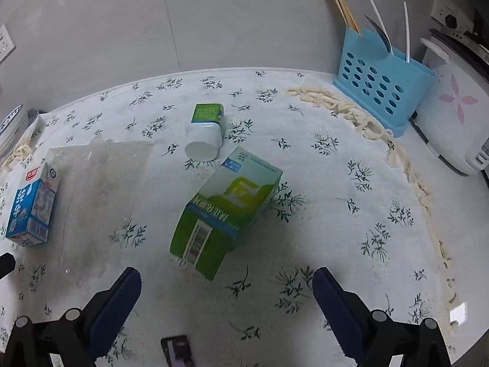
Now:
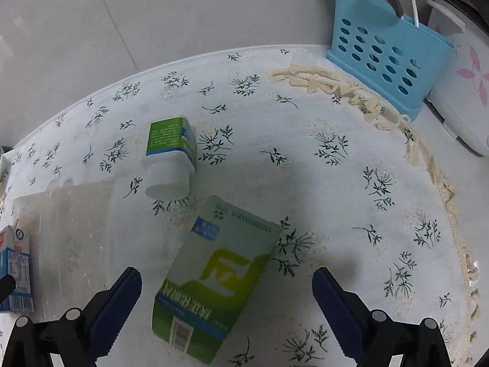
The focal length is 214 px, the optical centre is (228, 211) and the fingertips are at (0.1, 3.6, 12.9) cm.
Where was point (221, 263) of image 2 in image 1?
[240, 185]
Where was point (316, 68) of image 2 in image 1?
[322, 89]
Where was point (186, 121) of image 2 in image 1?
[222, 107]
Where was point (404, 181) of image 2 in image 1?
[382, 175]
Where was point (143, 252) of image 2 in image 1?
[172, 195]
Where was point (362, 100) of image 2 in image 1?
[354, 115]
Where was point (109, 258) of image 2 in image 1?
[140, 198]
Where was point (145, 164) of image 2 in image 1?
[189, 128]
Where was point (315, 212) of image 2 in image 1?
[307, 184]
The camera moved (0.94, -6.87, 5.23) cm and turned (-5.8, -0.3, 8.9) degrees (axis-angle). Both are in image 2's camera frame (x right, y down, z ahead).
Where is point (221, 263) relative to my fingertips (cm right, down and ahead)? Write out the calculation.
Match in image 1: (240, 185)
Lens distortion: small
Corrected for the turn = (240, 185) rotated by (5.8, 0.3, -8.9) degrees = (235, 161)
Disparity in y = 161 - 263 = -102 px
Pixels from centre = 161 - 211 = -50 px
Depth = (focal length * move down - pixels from centre * move ahead) / disparity = (214 * (-6.87) - (-50) * 5.23) / (-102) = (-1470.18 - (-261.5)) / (-102) = -1208.68 / (-102) = 11.8 cm
Right of the camera = (x - centre x) * depth / focal length = (221 - 228) * 11.8 / 214 = -0.4 cm
Down from the camera = (y - centre y) * depth / focal length = (263 - 211) * 11.8 / 214 = 2.9 cm
Offset = (right, down, depth) - fingertips = (-0.4, 2.9, 11.8) - (0.1, 3.6, 12.9) = (-0.5, -0.7, -1.1) cm
Between the fingers? yes
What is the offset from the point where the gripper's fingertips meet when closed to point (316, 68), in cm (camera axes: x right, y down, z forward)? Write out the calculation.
Match in image 1: (322, 89)
Lens distortion: too large to triangulate
Depth by eye: about 21.0 cm
Right of the camera: about 11.2 cm
Down from the camera: about -18.3 cm
Offset = (right, down, depth) - fingertips = (11.2, -18.3, 21.0) - (0.1, 3.6, 12.9) = (11.1, -21.9, 8.1) cm
Between the fingers? no
